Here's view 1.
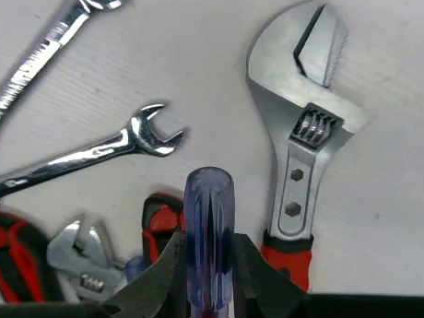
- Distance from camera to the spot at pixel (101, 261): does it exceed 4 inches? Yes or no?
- Yes
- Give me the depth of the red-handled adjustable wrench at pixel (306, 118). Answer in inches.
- Looks like 7.1 inches.
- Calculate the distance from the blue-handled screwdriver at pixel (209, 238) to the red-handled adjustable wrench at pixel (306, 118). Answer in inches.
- Looks like 3.4 inches.
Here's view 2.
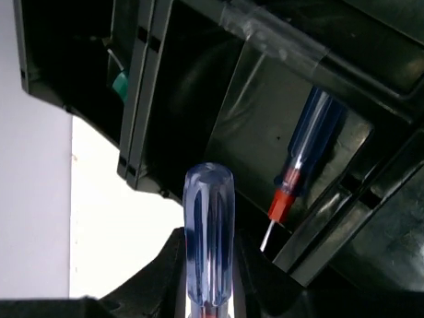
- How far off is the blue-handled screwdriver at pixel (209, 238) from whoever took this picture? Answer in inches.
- Somewhere near 5.0 inches.
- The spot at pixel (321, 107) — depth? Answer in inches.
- 8.1 inches or so.
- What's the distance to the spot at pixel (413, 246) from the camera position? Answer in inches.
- Its depth is about 8.5 inches.
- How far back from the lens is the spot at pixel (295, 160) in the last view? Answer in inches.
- Roughly 8.8 inches.
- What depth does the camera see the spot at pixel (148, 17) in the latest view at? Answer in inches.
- The camera is 7.0 inches from the spot at pixel (148, 17) in the latest view.
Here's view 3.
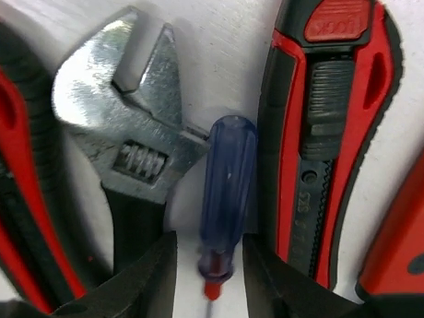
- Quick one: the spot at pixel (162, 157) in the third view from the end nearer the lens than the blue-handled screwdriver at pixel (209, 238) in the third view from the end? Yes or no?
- No
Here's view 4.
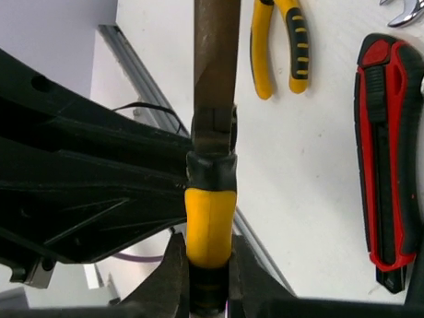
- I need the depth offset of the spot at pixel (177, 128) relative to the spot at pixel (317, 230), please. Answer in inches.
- Around 7.0 inches deeper.
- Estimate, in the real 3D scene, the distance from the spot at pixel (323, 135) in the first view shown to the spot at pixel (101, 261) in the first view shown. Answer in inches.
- 5.9 inches or so.
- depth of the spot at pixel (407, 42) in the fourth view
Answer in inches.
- I'd estimate 8.3 inches.
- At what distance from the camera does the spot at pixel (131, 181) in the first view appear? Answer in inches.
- 8.3 inches.
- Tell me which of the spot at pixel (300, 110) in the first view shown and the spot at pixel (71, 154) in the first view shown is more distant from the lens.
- The spot at pixel (71, 154) in the first view shown is deeper.
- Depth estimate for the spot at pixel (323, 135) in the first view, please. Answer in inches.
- Roughly 7.3 inches.
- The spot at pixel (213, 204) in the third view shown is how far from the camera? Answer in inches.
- The depth is 5.1 inches.
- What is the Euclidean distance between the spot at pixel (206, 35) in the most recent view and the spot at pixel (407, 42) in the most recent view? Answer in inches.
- Close to 7.0 inches.
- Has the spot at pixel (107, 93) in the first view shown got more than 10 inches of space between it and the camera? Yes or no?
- No
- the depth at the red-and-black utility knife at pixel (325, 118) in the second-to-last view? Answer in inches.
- 4.2 inches, roughly.
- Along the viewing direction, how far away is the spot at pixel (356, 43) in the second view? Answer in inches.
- I'd say 6.0 inches.
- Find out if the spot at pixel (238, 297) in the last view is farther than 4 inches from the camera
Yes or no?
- No
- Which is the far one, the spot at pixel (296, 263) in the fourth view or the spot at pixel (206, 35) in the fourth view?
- My answer is the spot at pixel (296, 263) in the fourth view.
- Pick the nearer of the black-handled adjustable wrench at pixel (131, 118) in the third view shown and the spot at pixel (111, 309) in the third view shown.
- The spot at pixel (111, 309) in the third view shown is closer to the camera.
